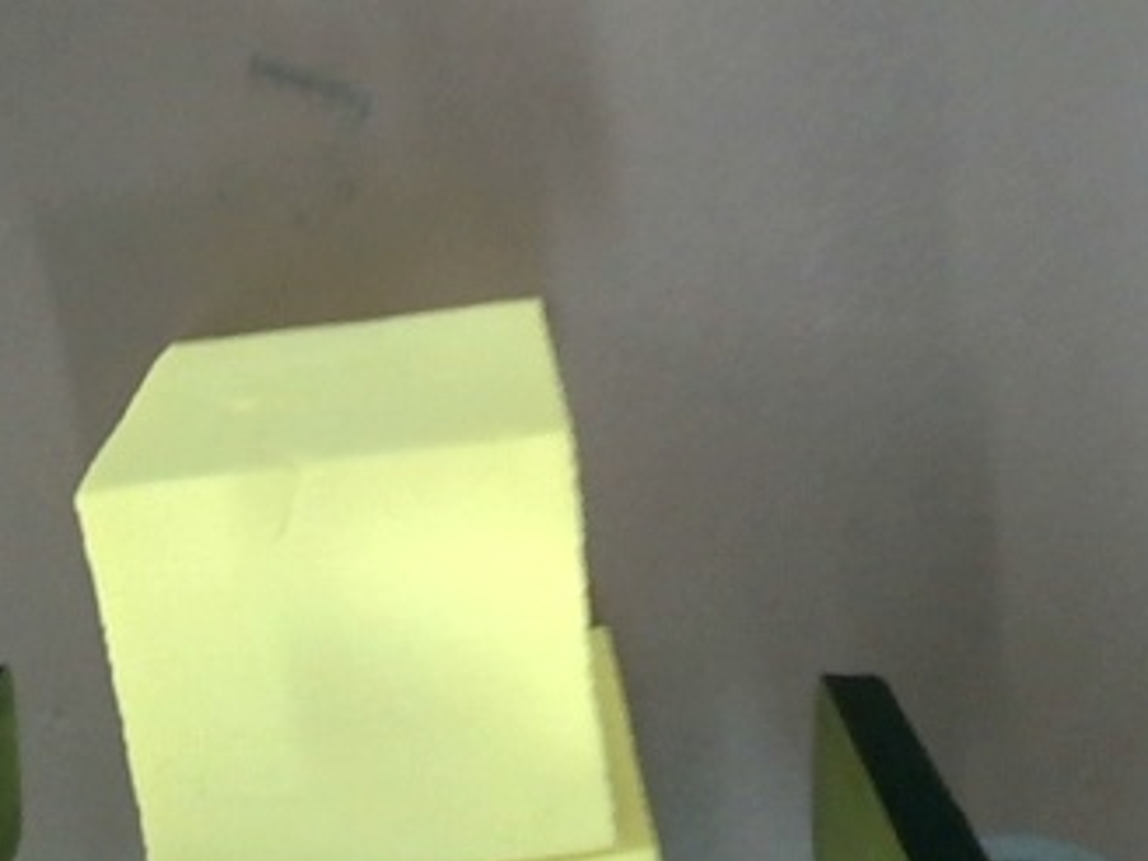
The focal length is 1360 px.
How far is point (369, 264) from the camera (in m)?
0.221
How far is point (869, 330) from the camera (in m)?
0.227
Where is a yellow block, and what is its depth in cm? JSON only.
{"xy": [330, 519], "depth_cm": 16.6}
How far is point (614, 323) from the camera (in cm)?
22.5
